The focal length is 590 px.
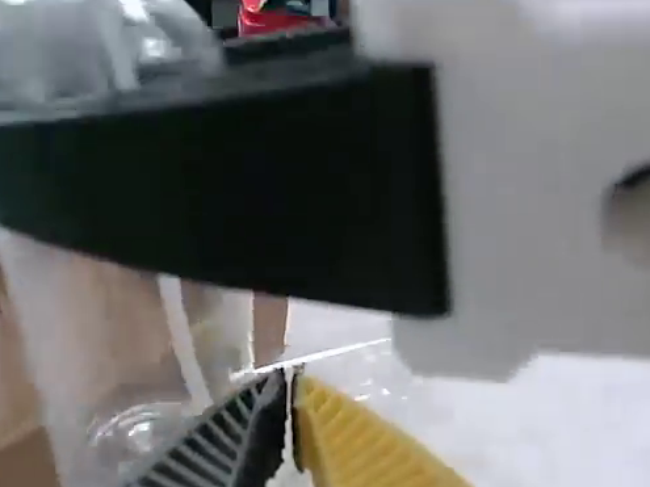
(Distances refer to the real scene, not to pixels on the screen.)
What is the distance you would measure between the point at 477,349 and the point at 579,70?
31 millimetres

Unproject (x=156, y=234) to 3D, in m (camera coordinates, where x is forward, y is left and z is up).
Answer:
(0.071, 0.020, 0.001)

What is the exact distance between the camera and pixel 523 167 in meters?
0.055

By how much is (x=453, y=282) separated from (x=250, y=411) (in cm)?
6.3

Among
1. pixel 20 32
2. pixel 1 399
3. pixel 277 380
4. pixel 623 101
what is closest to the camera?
pixel 623 101

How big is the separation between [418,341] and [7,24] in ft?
0.250

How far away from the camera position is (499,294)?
62 mm

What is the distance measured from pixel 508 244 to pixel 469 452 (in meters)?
0.227

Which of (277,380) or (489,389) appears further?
(489,389)

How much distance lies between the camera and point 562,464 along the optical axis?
25.8cm

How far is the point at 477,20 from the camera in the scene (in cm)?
5.1

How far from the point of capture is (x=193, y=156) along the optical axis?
6.5 centimetres

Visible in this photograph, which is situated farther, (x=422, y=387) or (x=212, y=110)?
(x=422, y=387)

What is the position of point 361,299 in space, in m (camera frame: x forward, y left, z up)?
(0.066, -0.004, -0.006)

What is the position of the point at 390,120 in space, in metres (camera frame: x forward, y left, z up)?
(0.056, -0.006, 0.012)

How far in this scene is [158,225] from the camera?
70 mm

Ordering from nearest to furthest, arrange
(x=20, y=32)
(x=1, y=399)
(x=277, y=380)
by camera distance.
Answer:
(x=20, y=32)
(x=277, y=380)
(x=1, y=399)

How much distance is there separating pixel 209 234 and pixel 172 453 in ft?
0.151

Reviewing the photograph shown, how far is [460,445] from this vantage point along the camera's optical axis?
0.264 m

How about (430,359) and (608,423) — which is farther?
(608,423)

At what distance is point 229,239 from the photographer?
6.8 centimetres

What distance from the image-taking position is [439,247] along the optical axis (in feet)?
0.200
